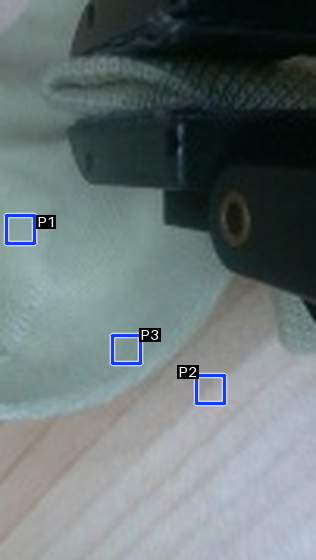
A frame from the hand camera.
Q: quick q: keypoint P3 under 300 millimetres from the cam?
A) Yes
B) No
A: A
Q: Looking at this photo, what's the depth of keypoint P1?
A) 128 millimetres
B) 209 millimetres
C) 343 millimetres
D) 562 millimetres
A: A
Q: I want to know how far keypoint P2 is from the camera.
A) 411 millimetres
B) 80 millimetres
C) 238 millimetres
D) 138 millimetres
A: D
